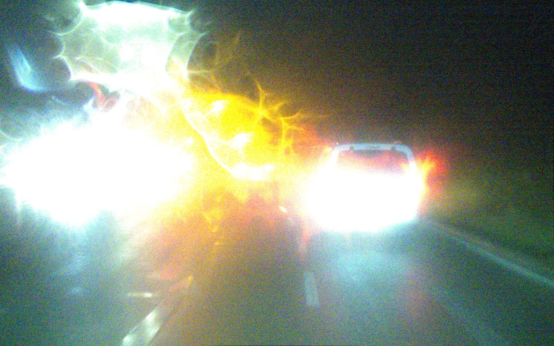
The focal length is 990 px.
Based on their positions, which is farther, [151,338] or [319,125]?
[319,125]

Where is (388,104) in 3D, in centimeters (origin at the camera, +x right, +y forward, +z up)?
(186, 1627, 106)

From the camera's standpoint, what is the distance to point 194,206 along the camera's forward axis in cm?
5310

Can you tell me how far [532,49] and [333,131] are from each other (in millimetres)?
19217

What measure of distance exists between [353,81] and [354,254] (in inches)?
111

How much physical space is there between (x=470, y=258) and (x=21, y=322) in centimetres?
866

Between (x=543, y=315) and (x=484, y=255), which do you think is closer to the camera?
(x=543, y=315)

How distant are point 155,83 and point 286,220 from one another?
1474 inches

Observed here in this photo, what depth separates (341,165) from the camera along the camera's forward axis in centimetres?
1625

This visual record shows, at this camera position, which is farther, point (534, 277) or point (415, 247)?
point (415, 247)

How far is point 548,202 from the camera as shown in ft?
76.6

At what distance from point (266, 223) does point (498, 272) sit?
3.85m

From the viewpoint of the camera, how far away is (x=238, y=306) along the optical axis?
399 inches

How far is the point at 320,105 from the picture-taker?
16253 mm

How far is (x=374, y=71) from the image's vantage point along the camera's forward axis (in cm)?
1618

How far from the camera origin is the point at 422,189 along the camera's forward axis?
53.6 feet

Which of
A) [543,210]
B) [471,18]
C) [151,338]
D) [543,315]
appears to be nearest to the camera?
[151,338]

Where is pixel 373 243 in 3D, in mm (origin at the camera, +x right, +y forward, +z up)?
(1617, 16212, -1211)

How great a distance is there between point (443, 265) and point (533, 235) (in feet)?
13.3

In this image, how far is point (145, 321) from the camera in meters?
9.19

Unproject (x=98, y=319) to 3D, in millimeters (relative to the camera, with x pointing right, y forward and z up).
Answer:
(-1721, 9627, -1454)

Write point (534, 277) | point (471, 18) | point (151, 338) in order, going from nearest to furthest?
point (151, 338), point (534, 277), point (471, 18)

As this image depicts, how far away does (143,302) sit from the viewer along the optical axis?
10.5m
